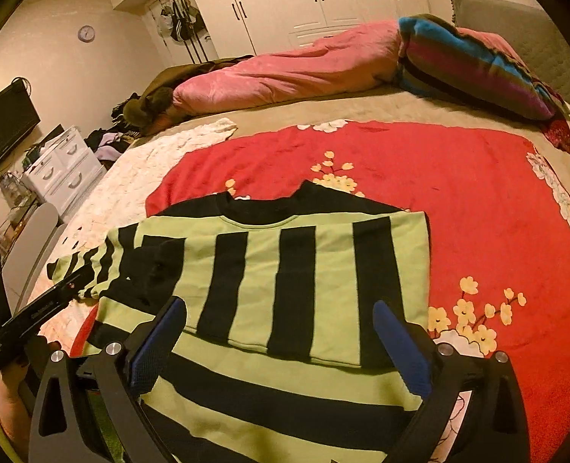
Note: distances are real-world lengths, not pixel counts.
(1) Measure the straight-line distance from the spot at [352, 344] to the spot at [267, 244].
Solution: 14.9 centimeters.
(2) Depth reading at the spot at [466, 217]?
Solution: 23.0 centimeters.
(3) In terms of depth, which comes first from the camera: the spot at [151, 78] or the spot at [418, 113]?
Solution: The spot at [418, 113].
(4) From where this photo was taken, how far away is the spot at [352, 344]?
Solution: 17.5 centimeters.
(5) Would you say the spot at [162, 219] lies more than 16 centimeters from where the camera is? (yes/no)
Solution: Yes.
